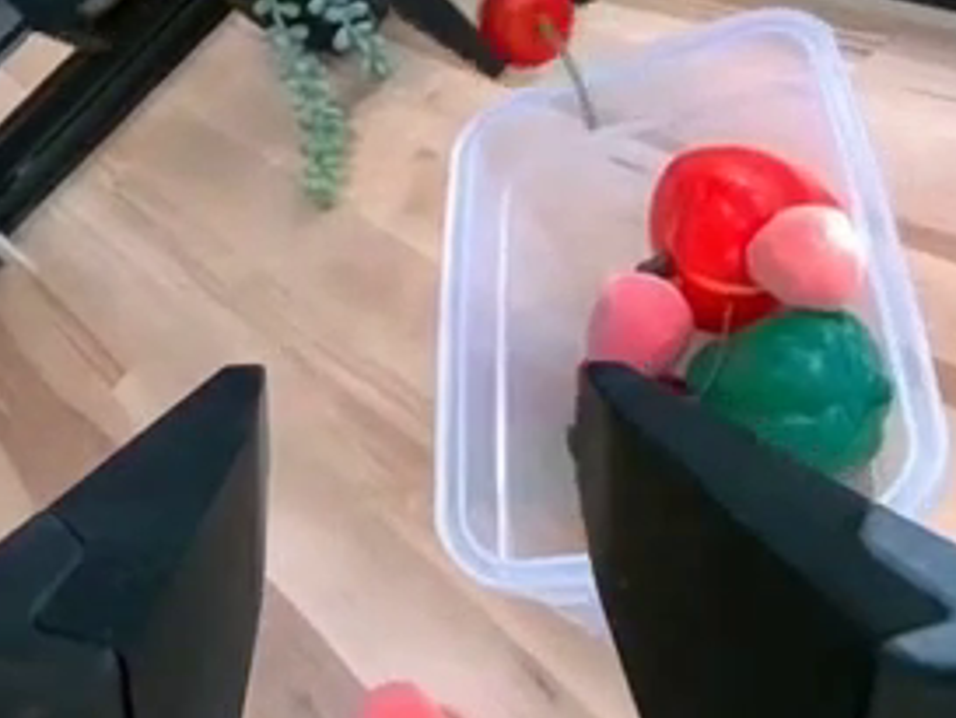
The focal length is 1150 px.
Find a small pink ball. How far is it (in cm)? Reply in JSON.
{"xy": [803, 253], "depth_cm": 31.7}
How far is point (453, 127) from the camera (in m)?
0.528
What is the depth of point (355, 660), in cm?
38.1
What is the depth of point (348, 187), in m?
0.540
